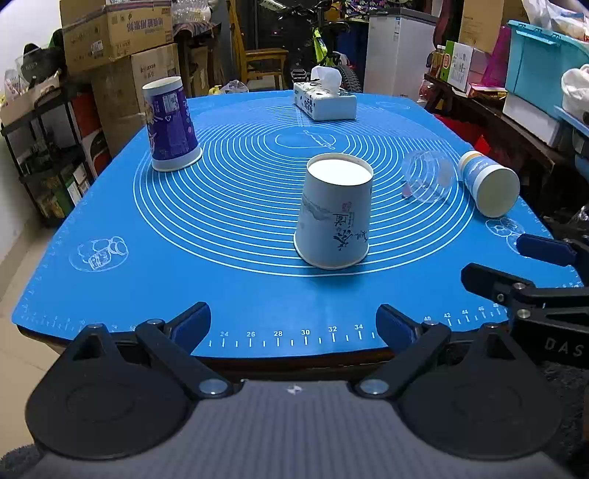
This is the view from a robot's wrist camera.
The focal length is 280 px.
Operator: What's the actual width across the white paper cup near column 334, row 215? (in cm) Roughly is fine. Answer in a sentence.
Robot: A gripper closing on the white paper cup near column 334, row 215 needs an opening of about 5 cm.
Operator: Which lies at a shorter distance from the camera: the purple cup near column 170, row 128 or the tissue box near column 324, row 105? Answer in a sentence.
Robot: Between the purple cup near column 170, row 128 and the tissue box near column 324, row 105, the one that comes first in depth is the purple cup.
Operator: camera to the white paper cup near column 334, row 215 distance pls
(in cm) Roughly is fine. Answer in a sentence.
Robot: The depth of the white paper cup near column 334, row 215 is 20 cm.
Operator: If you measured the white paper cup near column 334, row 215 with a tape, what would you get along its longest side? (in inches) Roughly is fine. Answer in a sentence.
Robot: Judging from the image, the white paper cup near column 334, row 215 is about 4 in long.
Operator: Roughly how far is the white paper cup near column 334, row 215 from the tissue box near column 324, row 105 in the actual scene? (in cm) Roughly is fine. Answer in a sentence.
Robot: The Euclidean distance from the white paper cup near column 334, row 215 to the tissue box near column 324, row 105 measures 35 cm.
